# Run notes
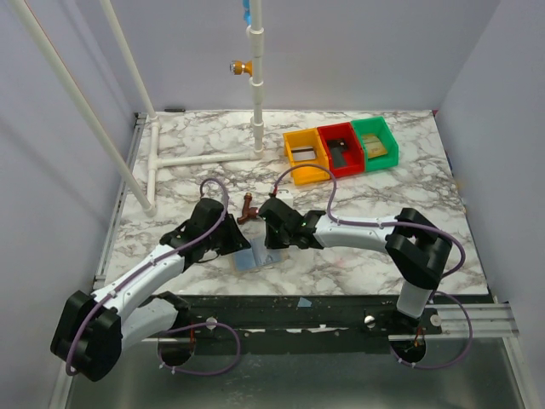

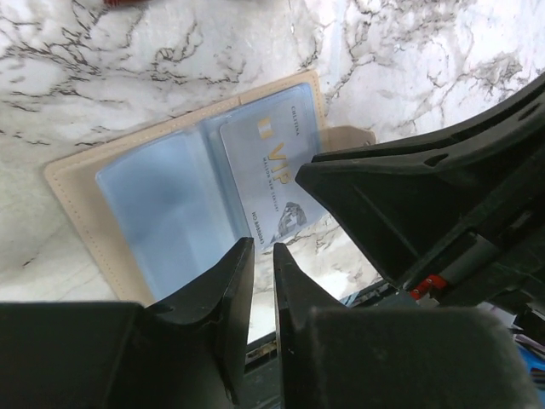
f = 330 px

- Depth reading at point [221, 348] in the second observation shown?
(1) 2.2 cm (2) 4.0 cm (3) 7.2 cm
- (3)
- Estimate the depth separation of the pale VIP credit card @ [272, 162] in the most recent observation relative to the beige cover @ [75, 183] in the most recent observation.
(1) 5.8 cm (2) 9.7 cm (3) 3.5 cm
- (1)
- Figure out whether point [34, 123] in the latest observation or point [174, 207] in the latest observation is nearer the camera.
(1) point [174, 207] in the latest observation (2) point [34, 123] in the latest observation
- (2)
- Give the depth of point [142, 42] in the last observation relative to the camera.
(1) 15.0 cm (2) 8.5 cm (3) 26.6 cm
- (1)
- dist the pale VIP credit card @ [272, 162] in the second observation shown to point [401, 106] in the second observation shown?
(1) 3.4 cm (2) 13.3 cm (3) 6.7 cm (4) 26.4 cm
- (2)
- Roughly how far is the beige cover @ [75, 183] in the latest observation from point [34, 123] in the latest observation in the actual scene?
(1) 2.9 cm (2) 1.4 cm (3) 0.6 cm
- (1)
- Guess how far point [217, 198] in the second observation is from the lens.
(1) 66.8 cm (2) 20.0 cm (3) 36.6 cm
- (2)
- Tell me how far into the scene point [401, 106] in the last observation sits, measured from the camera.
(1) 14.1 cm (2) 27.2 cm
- (2)
